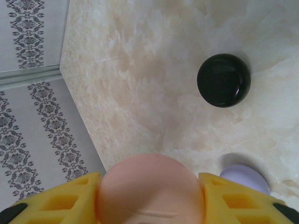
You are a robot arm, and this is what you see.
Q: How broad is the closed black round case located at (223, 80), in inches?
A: 1.9 inches
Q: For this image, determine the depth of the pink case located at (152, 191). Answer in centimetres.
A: 7.2 centimetres
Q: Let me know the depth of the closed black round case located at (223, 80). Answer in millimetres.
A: 159 millimetres
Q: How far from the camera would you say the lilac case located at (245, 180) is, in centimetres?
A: 17.4 centimetres
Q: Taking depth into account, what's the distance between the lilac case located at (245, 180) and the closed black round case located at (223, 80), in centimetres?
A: 9.7 centimetres
